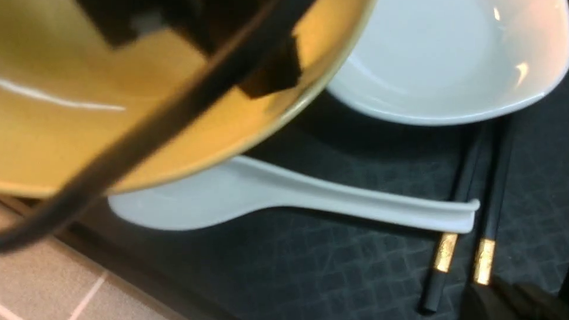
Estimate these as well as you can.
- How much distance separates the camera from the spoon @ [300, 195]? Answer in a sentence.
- It's about 0.25 m away.
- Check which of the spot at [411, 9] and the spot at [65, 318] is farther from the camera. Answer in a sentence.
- The farther one is the spot at [411, 9].
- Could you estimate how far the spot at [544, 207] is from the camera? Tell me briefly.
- 0.24 m.
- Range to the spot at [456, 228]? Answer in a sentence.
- The spot at [456, 228] sits about 0.24 m away.
